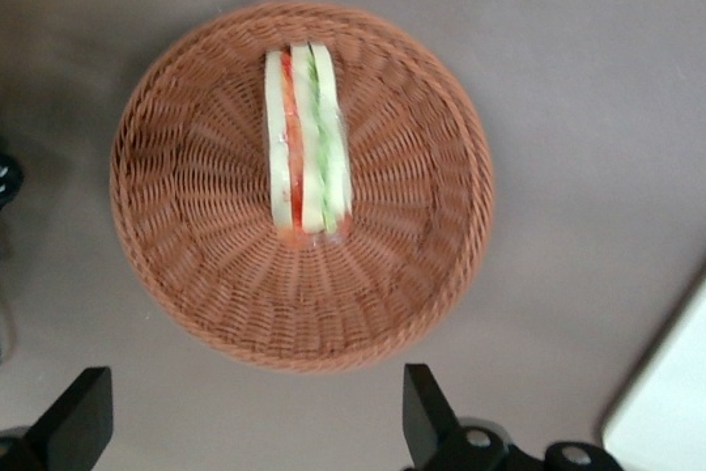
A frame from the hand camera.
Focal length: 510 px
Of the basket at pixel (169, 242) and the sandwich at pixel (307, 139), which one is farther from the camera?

the basket

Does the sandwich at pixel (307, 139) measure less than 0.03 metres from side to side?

no

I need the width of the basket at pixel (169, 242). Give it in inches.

11 inches

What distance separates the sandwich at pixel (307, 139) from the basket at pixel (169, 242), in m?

0.18 metres

